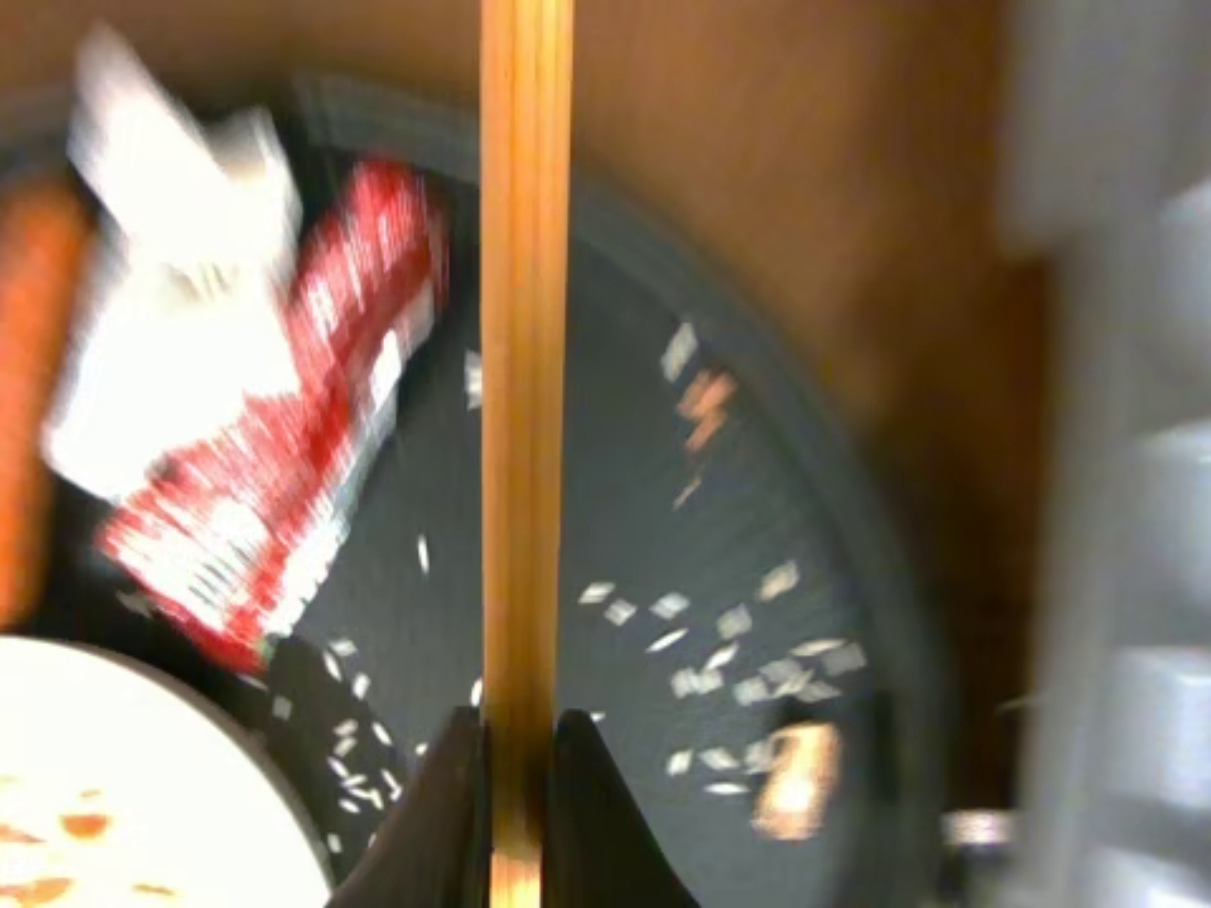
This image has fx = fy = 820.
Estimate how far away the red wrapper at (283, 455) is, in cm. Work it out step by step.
Real size ≈ 12.9 cm
Edge pixels: (169, 617), (442, 230)
Size in the image = √((442 - 169)² + (617 - 230)²) = 474 px
Distance from the camera = focal length · real size / size in the image = 820 · 12.9 / 474 = 22.3 cm
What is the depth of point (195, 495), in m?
0.217
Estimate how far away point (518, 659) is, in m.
0.086
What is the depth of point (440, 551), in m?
0.218
